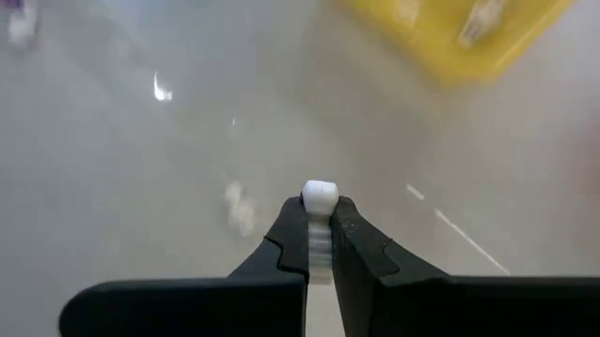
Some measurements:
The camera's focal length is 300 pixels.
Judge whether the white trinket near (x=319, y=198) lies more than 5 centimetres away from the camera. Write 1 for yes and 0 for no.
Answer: 1
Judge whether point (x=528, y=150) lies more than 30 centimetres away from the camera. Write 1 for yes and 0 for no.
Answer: 0
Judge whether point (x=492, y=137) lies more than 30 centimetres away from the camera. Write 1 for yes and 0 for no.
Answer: 0
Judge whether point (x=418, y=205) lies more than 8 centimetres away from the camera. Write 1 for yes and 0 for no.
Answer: 1
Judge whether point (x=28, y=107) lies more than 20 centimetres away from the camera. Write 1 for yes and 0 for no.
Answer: 1
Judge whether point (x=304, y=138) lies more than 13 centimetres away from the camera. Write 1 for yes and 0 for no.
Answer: 1
